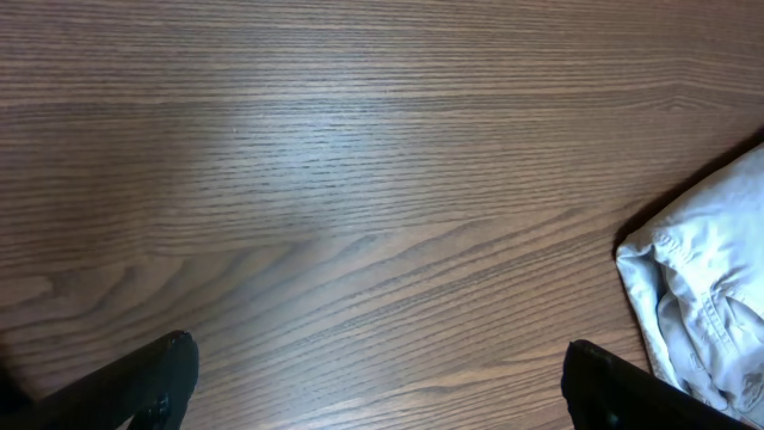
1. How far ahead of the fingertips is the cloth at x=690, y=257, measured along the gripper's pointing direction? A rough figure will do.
21 centimeters
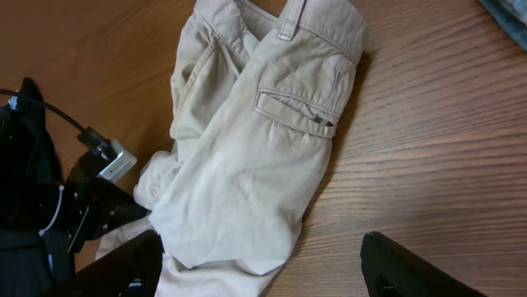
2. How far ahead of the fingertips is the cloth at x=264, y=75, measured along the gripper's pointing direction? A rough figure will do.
15 centimeters
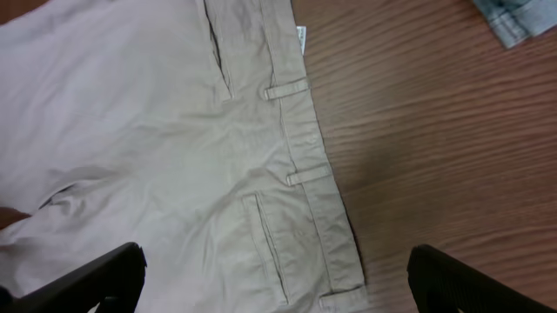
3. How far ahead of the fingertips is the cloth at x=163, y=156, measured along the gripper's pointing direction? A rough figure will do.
27 centimeters
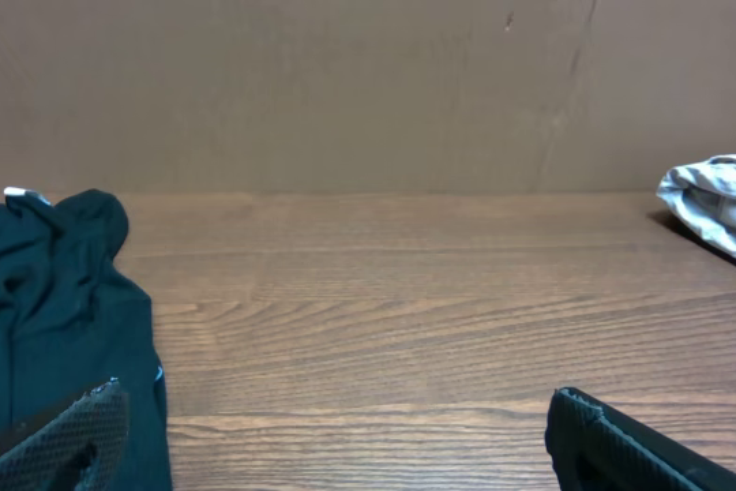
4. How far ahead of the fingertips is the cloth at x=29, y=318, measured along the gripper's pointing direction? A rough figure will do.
18 centimeters
